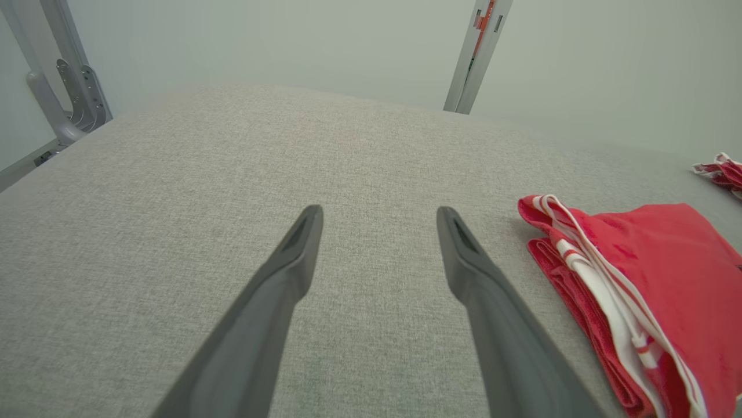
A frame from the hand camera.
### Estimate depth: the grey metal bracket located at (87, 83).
~29.4in

